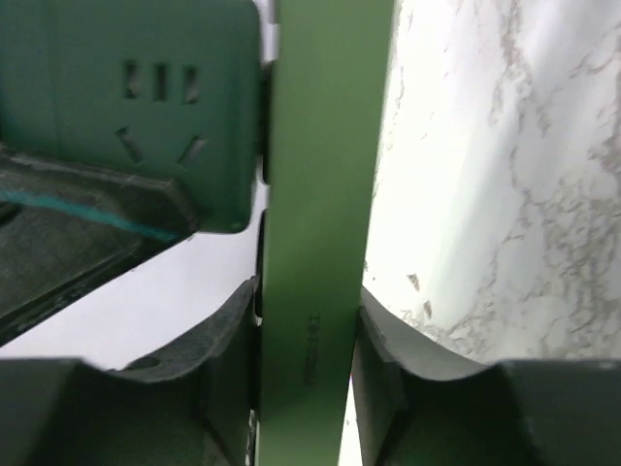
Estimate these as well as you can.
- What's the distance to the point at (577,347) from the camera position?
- 4.6 in
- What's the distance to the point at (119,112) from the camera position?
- 3.3 in
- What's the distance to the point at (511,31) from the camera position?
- 6.3 in
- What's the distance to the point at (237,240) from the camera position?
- 25.1 in
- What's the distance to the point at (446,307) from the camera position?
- 7.0 in
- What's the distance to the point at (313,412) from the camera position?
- 4.5 in
